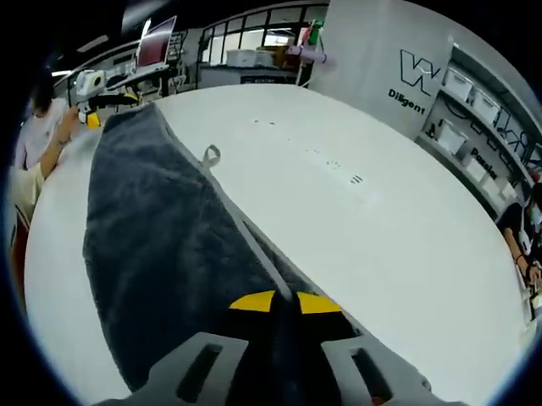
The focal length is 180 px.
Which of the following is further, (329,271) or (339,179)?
(339,179)

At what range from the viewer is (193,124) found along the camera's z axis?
0.292 m

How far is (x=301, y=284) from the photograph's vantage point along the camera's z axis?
4.83 inches

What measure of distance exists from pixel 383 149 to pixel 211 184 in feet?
1.283

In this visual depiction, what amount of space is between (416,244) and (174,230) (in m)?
0.265

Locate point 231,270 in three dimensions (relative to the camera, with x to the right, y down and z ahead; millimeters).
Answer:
(-34, 40, 114)

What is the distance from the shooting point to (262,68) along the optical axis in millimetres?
1760

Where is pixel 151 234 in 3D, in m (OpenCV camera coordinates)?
(-0.112, 0.020, 0.125)

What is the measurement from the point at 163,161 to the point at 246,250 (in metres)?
0.164

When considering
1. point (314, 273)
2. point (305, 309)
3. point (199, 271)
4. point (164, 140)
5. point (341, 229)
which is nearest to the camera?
point (305, 309)

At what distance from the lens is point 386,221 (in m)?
0.195

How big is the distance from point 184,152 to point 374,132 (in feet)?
1.676

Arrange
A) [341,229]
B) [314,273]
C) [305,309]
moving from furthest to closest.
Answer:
[341,229] → [314,273] → [305,309]

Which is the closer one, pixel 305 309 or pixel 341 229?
pixel 305 309

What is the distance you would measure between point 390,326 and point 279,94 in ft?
2.360

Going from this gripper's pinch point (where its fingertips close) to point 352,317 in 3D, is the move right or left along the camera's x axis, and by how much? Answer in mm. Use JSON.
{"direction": "right", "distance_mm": 44}

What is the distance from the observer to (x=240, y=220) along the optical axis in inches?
6.18

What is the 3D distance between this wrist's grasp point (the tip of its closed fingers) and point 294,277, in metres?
0.006

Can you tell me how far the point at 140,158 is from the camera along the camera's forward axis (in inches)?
7.21

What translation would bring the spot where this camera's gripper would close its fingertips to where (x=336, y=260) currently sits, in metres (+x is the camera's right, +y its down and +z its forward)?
(0.038, -0.012, 0.021)

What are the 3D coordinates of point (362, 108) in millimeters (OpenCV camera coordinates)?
(1105, -1404, 1980)

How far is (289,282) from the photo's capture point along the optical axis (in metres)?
0.119

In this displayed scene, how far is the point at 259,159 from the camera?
0.234 m

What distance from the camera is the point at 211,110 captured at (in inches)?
14.20

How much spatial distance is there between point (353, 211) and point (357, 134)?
0.991 feet

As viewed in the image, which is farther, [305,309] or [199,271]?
[199,271]

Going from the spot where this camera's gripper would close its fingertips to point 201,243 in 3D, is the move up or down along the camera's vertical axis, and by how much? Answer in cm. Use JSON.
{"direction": "up", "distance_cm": 3.0}
